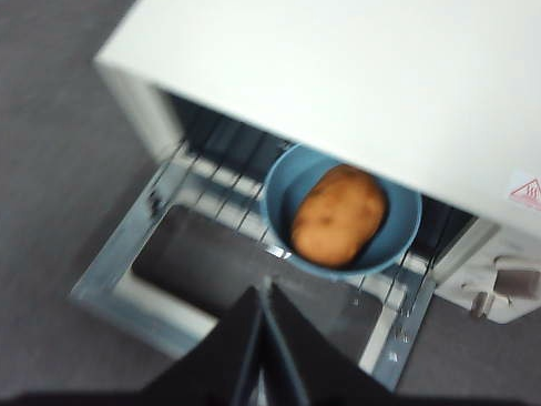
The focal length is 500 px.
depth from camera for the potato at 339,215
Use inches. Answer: 14.3 in
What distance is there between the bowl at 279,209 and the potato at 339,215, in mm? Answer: 53 mm
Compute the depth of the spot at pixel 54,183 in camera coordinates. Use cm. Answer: 54.6 cm
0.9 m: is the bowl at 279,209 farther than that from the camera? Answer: No
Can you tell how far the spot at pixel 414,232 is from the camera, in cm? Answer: 36.0 cm
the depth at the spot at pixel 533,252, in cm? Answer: 31.1 cm
